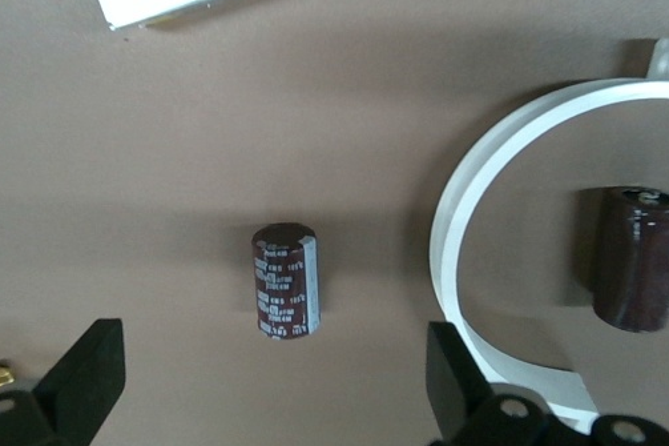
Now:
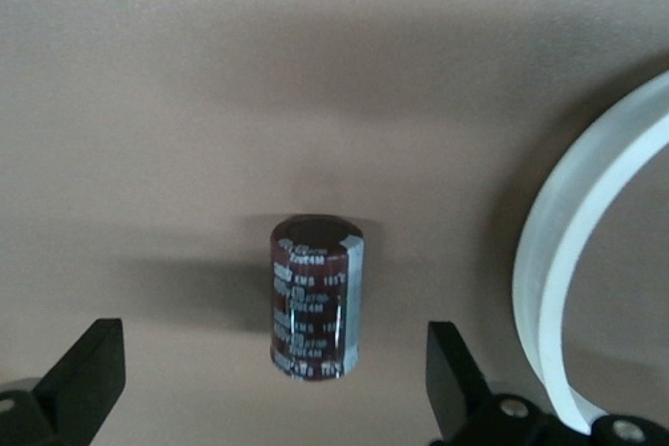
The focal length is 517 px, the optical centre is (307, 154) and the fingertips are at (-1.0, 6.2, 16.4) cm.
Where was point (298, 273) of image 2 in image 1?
[270, 263]
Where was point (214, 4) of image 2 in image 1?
[203, 82]
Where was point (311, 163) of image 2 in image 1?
[278, 187]
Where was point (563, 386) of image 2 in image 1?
[470, 336]
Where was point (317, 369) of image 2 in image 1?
[289, 330]
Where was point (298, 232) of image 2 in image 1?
[269, 235]
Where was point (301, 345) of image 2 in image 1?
[276, 313]
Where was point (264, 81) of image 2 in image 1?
[241, 132]
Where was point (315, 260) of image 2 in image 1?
[281, 253]
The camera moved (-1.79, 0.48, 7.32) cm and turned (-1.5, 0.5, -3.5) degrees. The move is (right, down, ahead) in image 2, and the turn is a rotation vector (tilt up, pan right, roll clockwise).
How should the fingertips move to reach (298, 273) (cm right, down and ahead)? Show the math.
Match in image 1: (270, 263)
Lens distortion: small
Without the rotation = (270, 263) rotated by (1.5, -0.5, 3.5) degrees = (260, 246)
Disparity in x = 260 − 298 = -38 px
Pixels from centre = 260 − 307 = -47 px
Depth = (focal length × move right − pixels from centre × move ahead) ÷ disparity = (517 × (-1.79) − (-47) × 7.32) ÷ (-38) = (-925.43 − (-344.04)) ÷ (-38) = -581.39 ÷ (-38) = 15.3 cm
Right of the camera = (x − centre x) × depth ÷ focal length = (298 − 307) × 15.3 ÷ 517 = -0.3 cm
Down from the camera = (y − centre y) × depth ÷ focal length = (273 − 154) × 15.3 ÷ 517 = 3.5 cm
Offset = (right, down, depth) − fingertips = (-0.3, 3.5, 15.3) − (-1.0, 6.2, 16.4) = (0.7, -2.7, -1.1) cm
Is that point where the fingertips would close? no
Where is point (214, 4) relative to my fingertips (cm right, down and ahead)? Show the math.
Match in image 1: (203, 82)
Lens distortion: small
Without the rotation = (203, 82) rotated by (1.5, -0.5, 3.5) degrees = (203, 62)
Disparity in y = 62 − 4 = 58 px
Pixels from centre = 62 − 154 = -92 px
Depth = (focal length × move down − pixels from centre × move ahead) ÷ disparity = (517 × 0.48 − (-92) × 7.32) ÷ 58 = (248.16 − (-673.44)) ÷ 58 = 921.6 ÷ 58 = 15.9 cm
Right of the camera = (x − centre x) × depth ÷ focal length = (214 − 307) × 15.9 ÷ 517 = -2.9 cm
Down from the camera = (y − centre y) × depth ÷ focal length = (4 − 154) × 15.9 ÷ 517 = -4.6 cm
Offset = (right, down, depth) − fingertips = (-2.9, -4.6, 15.9) − (-1.0, 6.2, 16.4) = (-1.9, -10.8, -0.5) cm
Is that point where the fingertips would close? no
